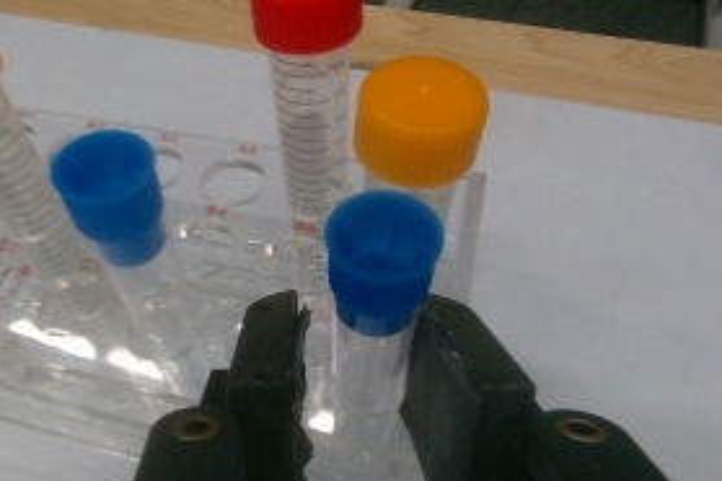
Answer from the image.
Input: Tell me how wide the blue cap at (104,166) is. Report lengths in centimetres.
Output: I'd estimate 1.4 centimetres.
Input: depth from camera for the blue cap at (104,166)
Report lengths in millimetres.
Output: 89 millimetres.
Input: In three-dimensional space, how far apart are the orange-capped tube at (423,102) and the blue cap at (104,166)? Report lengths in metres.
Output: It's about 0.051 metres.
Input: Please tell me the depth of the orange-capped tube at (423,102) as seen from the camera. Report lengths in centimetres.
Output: 8.7 centimetres.
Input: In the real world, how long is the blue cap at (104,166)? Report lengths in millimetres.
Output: around 22 millimetres
